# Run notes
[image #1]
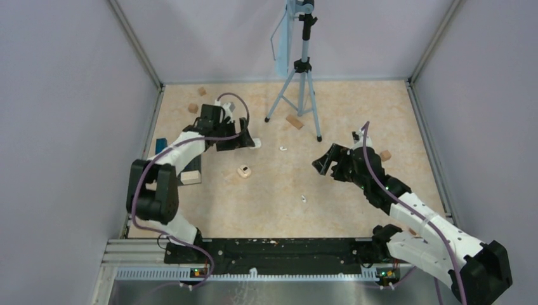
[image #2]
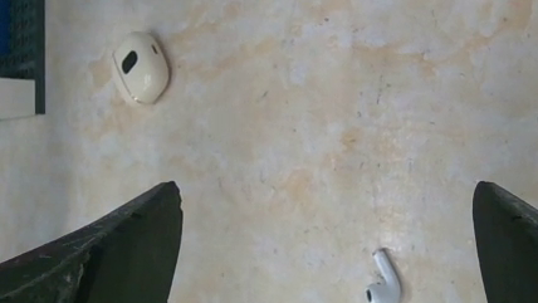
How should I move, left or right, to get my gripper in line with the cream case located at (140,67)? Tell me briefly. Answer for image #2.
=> I'm going with left.
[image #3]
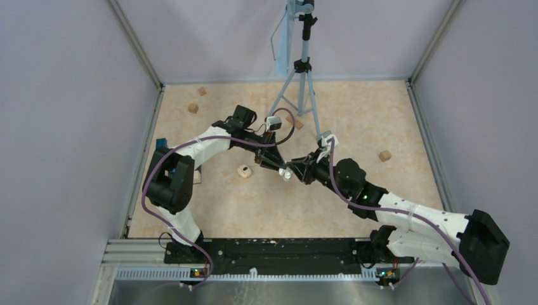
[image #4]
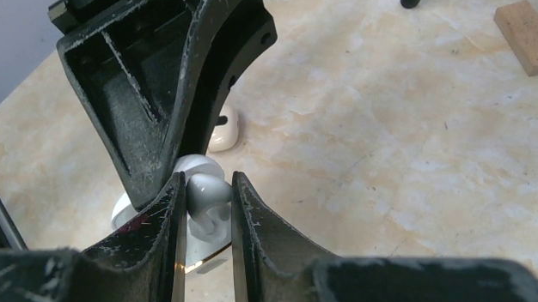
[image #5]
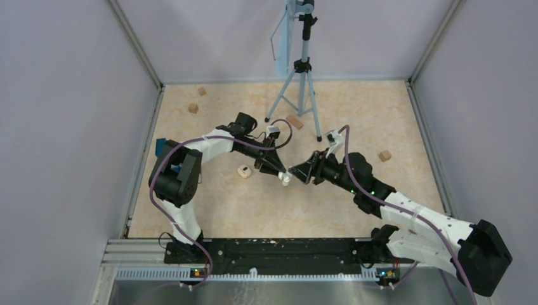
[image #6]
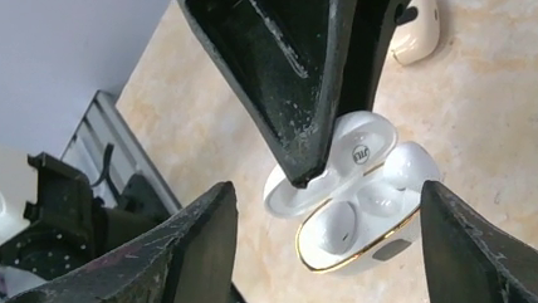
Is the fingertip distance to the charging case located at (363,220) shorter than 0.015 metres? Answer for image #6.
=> No.
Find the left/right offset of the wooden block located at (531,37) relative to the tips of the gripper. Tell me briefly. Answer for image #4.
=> My estimate is 0.274 metres to the right.
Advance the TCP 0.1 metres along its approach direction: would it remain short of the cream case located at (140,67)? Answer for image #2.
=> Yes.
